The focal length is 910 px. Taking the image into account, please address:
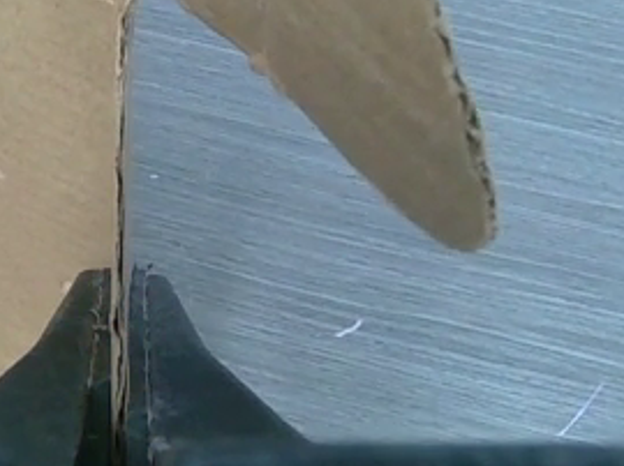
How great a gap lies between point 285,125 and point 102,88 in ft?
0.92

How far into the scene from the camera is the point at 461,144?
0.329 feet

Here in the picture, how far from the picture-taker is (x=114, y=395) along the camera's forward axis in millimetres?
93

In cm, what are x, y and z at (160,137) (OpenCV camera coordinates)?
(-6.5, -4.1, 38.8)

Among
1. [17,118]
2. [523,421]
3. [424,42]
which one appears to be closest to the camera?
[424,42]

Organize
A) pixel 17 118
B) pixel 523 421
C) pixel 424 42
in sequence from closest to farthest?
pixel 424 42 < pixel 17 118 < pixel 523 421

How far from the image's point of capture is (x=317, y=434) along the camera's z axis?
1.192 feet

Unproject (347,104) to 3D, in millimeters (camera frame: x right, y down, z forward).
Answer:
(4, -14, 101)

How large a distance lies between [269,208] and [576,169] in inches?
5.18

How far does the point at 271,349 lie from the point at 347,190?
0.247 ft

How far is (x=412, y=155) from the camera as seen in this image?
0.10 metres

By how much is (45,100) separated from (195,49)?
0.927 feet

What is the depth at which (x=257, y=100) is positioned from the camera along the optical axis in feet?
1.31

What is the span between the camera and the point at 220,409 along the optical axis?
0.09 metres

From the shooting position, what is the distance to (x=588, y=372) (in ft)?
1.27

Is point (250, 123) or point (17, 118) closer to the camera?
point (17, 118)

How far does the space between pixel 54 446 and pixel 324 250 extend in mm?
309

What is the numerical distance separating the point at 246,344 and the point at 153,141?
9.5 centimetres

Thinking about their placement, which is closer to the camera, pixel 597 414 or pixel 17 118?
pixel 17 118

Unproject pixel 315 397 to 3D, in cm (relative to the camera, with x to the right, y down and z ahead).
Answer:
(0.0, 6.4, 36.7)

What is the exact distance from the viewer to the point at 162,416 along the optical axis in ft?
0.28

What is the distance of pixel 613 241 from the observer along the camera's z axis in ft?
1.33
